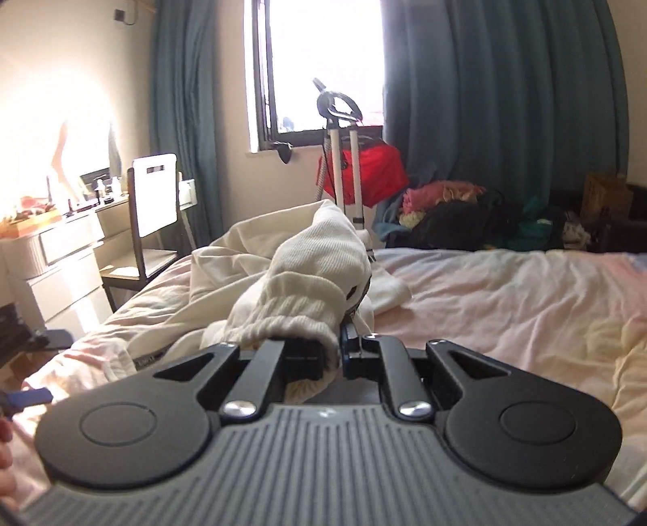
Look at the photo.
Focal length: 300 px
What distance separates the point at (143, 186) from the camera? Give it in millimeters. about 1108 mm
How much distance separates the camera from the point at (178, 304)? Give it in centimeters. about 45.3 cm
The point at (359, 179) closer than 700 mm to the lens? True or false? false
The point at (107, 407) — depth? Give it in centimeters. about 4.6 cm
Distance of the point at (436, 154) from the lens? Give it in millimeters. about 1362 mm
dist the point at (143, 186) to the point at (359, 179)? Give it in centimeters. about 93.7 cm
